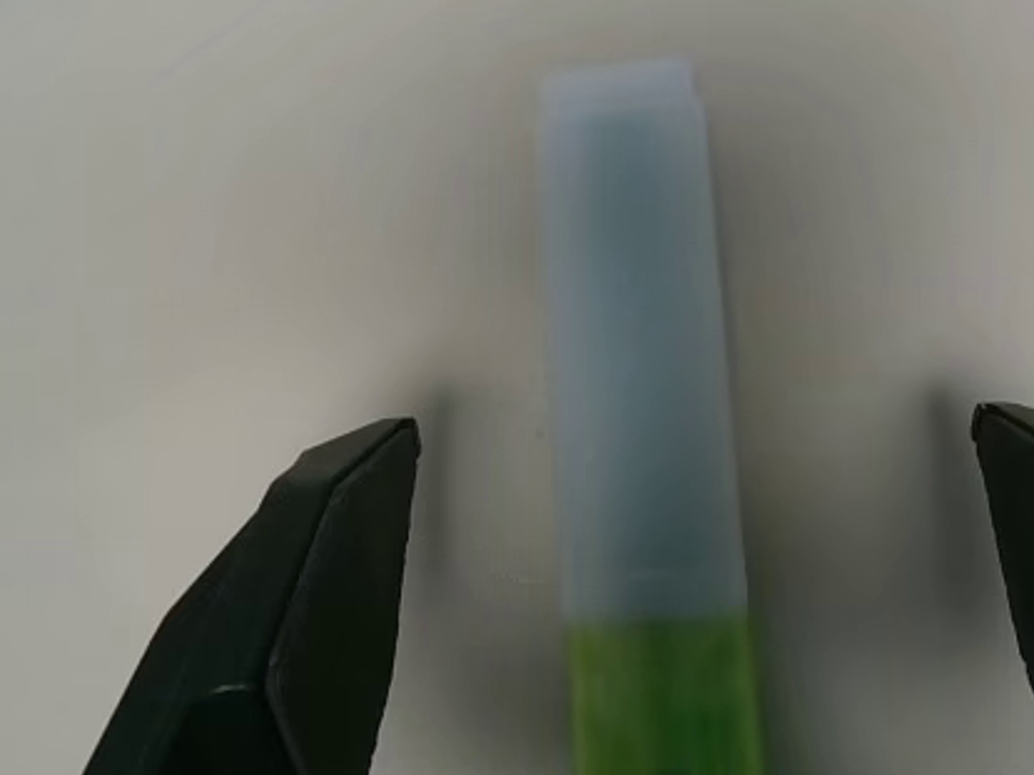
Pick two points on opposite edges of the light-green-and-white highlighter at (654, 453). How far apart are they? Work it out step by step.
Actual size ≈ 2.5 cm
Edges: (556, 460), (733, 449)
Size in pixels = sqrt((733 - 556)^2 + (460 - 449)^2) = 177 px
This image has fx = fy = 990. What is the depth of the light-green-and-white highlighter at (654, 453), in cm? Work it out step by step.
Distance = focal length * actual size / size in pixels = 990 * 2.5 / 177 = 14.0 cm
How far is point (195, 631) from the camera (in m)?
0.082
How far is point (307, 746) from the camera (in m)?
0.084
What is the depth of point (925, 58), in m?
0.139
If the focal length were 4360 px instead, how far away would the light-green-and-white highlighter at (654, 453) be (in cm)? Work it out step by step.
Distance = focal length * actual size / size in pixels = 4360 * 2.5 / 177 = 61.6 cm
